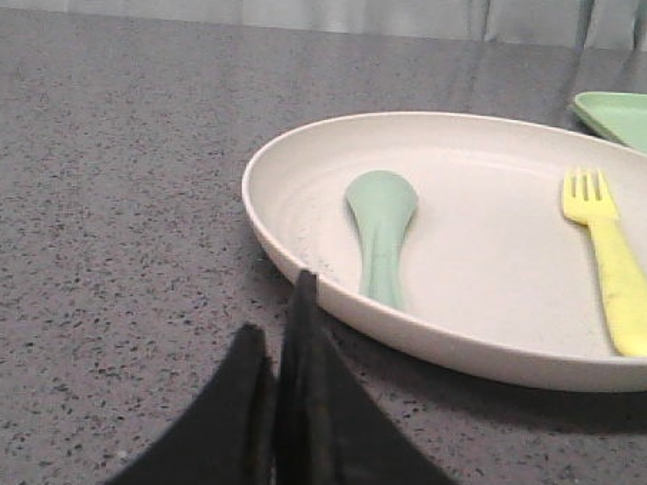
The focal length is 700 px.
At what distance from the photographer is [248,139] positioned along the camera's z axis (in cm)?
43.4

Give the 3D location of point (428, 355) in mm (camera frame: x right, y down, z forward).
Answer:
(34, 36, 230)

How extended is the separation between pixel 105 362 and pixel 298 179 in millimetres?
150

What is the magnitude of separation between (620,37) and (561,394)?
644 mm

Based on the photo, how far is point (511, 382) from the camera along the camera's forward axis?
0.228 meters

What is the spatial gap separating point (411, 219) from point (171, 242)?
11.5cm

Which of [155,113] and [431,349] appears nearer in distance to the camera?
[431,349]

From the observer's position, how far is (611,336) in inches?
10.56

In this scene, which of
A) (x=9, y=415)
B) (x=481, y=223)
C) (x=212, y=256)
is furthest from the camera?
(x=481, y=223)

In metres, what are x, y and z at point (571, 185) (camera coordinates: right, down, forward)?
(0.129, -0.030, 0.374)

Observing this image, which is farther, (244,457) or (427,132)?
(427,132)

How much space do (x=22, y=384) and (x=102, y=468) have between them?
0.047m

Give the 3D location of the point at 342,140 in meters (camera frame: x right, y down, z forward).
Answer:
(0.010, -0.055, 0.379)

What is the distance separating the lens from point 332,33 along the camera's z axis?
29.12 inches

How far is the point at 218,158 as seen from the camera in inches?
15.87

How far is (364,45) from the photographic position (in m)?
0.701

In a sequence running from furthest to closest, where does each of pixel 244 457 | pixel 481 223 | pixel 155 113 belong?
pixel 155 113 > pixel 481 223 > pixel 244 457

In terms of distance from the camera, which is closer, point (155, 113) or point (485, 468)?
point (485, 468)

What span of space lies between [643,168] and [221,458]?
1.132ft

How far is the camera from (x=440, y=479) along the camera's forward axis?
76 mm

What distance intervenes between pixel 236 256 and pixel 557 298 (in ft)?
0.440

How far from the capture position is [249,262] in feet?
0.979

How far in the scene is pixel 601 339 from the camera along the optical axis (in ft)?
0.886
